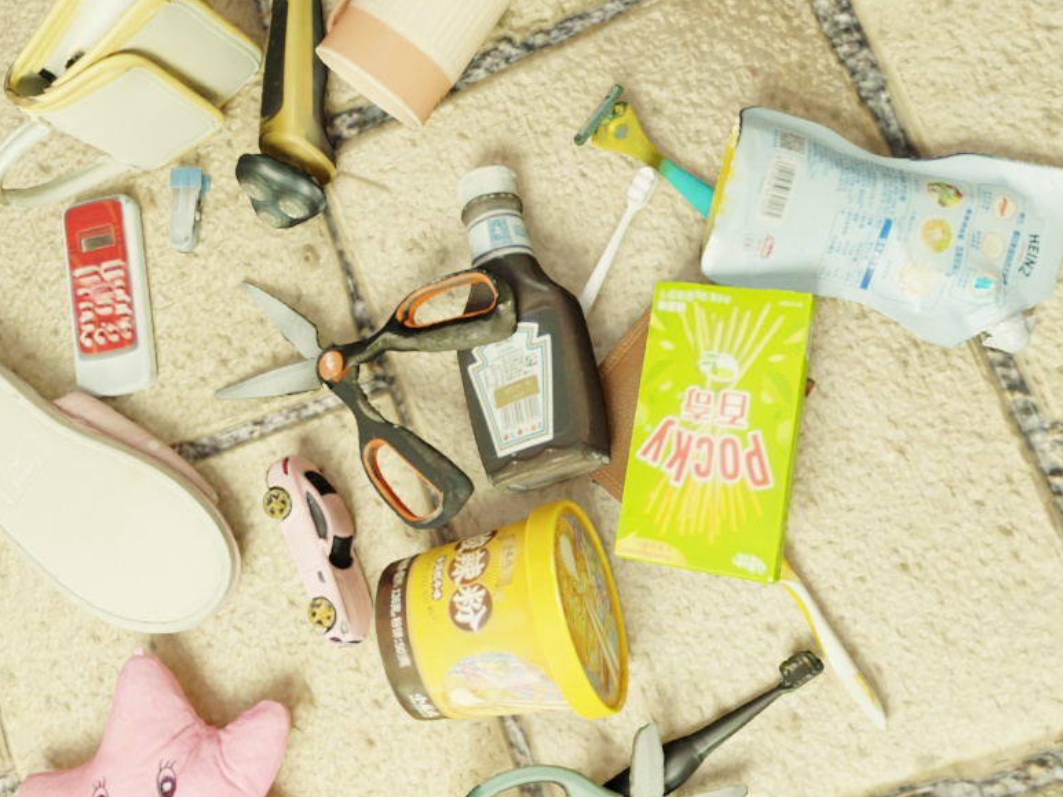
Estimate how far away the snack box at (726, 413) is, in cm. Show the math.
Edge pixels: (737, 287), (695, 571)
True size ≈ 15.6 cm
Size in the image = √((737 - 695)² + (571 - 287)²) = 287 px
Focal length ≈ 1260 px
Distance from the camera = focal length × true size / size in the image = 1260 × 15.6 / 287 = 68.5 cm
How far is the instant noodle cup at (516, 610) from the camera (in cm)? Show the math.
Edge pixels: (374, 608), (622, 608)
True size ≈ 14.0 cm
Size in the image = 622 - 374 = 248 px
Distance from the camera = focal length × true size / size in the image = 1260 × 14.0 / 248 = 71.1 cm
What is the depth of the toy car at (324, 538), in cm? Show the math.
Edge pixels: (285, 456), (362, 641)
True size ≈ 12.3 cm
Size in the image = √((362 - 285)² + (641 - 456)²) = 200 px
Distance from the camera = focal length × true size / size in the image = 1260 × 12.3 / 200 = 77.5 cm
